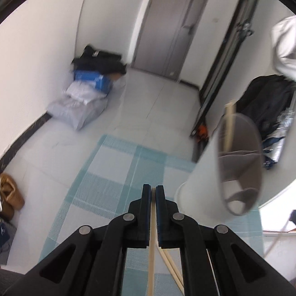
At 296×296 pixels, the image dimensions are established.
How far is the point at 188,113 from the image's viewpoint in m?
1.456

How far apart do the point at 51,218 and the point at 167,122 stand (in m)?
1.121

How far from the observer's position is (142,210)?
0.088m

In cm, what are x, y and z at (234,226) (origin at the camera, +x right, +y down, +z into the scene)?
(18.9, 16.9, 22.8)

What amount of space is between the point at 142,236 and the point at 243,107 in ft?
1.937

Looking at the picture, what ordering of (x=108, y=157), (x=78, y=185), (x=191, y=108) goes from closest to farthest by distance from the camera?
(x=78, y=185), (x=108, y=157), (x=191, y=108)

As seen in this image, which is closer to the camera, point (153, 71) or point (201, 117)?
point (201, 117)

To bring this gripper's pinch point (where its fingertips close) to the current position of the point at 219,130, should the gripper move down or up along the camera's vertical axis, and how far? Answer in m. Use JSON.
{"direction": "up", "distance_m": 0.063}

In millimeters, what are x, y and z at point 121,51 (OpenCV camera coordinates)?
(-412, -1472, 1732)

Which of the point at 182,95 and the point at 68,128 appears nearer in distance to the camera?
the point at 68,128

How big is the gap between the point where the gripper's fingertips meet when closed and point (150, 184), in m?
0.142

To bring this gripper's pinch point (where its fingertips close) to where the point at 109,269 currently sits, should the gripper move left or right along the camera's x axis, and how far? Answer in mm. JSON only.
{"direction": "left", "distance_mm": 20}

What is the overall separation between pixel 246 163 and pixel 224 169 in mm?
51

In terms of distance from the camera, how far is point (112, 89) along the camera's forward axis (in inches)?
57.38

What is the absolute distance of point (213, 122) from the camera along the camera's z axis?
1.091 meters

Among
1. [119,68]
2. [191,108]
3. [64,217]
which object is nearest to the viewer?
[64,217]

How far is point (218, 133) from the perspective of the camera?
0.146 m

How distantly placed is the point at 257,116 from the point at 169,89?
66.32 inches

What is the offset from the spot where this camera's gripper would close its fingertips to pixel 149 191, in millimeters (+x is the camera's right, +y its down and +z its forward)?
(-2, -5, -14)

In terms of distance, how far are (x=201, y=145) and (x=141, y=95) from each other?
2.861ft

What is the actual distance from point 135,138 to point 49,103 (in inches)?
29.40

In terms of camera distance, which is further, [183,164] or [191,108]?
[191,108]

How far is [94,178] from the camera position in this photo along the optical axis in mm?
243

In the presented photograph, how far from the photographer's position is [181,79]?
2194 mm

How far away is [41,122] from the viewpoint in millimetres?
828

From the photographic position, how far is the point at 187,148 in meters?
1.046

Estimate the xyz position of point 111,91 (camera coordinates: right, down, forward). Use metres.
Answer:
(-0.393, -0.615, 1.408)
